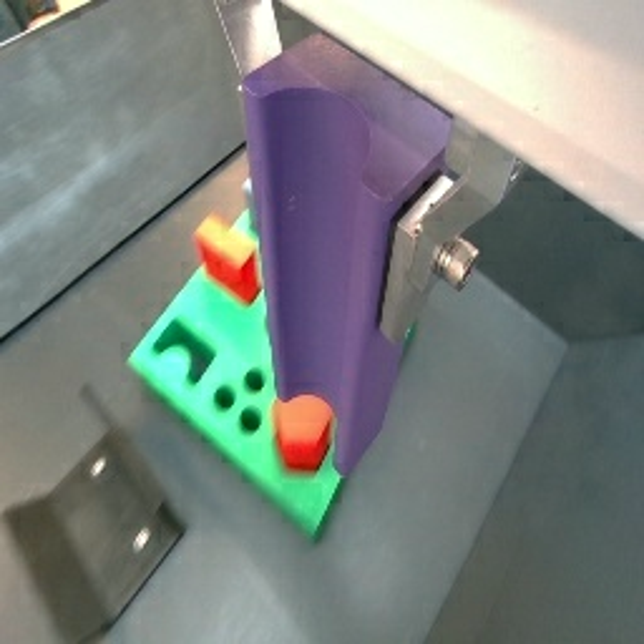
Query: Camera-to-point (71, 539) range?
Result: 36.4 cm
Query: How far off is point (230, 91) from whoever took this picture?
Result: 60.0 cm
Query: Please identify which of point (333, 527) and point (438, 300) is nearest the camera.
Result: point (333, 527)
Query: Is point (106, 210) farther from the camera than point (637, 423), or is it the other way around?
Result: point (106, 210)
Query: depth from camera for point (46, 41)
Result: 48.3 cm
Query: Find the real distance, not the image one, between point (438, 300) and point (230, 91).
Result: 39.1 cm
